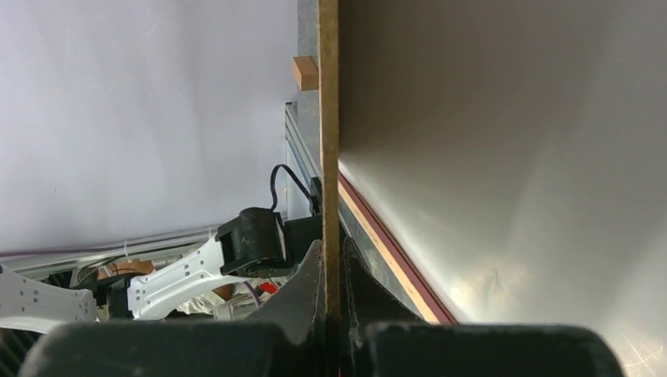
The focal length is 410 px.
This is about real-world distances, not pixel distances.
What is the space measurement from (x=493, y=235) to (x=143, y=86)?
63.2cm

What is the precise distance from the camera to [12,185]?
713 millimetres

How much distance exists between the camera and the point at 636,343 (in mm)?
161

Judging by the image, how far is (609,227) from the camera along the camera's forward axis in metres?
0.167

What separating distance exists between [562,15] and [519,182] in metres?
0.082

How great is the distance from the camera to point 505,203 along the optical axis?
22.7cm

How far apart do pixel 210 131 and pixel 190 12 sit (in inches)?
8.33

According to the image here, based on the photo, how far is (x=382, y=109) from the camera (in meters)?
0.361

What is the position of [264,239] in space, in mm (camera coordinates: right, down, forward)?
(-86, 63, 505)

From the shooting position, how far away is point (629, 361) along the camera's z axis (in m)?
0.166

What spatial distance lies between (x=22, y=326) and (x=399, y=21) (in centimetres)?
54.2

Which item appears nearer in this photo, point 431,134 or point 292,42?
point 431,134

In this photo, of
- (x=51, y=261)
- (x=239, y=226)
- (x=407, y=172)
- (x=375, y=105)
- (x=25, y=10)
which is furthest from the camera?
(x=51, y=261)

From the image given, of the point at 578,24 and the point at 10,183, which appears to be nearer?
the point at 578,24

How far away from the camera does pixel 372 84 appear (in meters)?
0.369

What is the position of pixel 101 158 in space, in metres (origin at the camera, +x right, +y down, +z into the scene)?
(-0.418, -0.054, 0.732)

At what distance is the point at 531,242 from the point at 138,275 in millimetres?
556

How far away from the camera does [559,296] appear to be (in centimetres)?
19.7

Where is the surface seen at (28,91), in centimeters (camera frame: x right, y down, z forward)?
(-47.0, -15.0, 62.9)

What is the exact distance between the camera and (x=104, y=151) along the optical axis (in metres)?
0.725

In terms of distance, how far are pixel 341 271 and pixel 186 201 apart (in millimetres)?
802

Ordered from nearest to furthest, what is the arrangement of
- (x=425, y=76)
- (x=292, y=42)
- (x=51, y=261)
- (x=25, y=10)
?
(x=425, y=76), (x=25, y=10), (x=292, y=42), (x=51, y=261)

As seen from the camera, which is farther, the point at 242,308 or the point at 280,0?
the point at 242,308
